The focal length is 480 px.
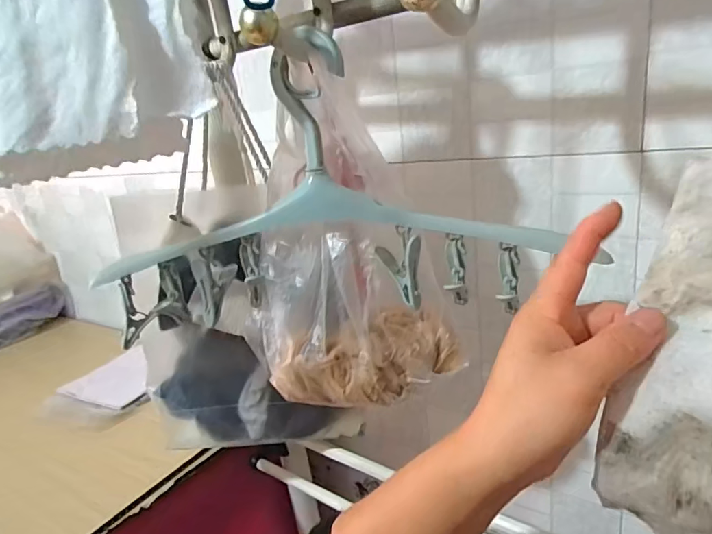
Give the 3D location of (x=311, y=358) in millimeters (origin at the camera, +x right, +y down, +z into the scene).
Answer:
(-34, 70, 374)

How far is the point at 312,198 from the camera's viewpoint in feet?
1.208

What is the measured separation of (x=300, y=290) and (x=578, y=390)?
217 millimetres

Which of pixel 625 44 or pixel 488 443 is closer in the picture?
pixel 488 443

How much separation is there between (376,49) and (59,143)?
30.3 cm

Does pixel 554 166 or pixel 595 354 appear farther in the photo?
pixel 554 166

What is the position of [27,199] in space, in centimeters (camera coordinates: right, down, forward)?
(-62.1, -12.7, 94.1)

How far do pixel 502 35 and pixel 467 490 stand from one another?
1.213 feet

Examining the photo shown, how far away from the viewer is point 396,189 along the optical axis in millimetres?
521

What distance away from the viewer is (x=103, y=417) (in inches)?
24.56

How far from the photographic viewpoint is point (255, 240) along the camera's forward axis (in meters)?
0.389

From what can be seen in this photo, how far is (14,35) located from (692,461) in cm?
45.5

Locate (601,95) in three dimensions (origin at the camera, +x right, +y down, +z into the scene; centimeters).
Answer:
(20.5, -14.3, 39.3)

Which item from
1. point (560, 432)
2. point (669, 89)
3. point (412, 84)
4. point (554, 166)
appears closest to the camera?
point (560, 432)

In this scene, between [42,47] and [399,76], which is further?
[399,76]

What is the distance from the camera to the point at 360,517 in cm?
27.9

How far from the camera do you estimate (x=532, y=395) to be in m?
0.228

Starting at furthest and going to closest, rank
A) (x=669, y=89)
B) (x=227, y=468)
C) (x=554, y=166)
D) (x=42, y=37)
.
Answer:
(x=227, y=468)
(x=554, y=166)
(x=669, y=89)
(x=42, y=37)

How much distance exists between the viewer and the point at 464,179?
480mm

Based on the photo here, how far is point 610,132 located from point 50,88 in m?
0.420

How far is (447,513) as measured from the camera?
252 millimetres

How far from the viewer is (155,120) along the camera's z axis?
1.047ft

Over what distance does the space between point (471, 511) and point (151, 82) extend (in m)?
0.319
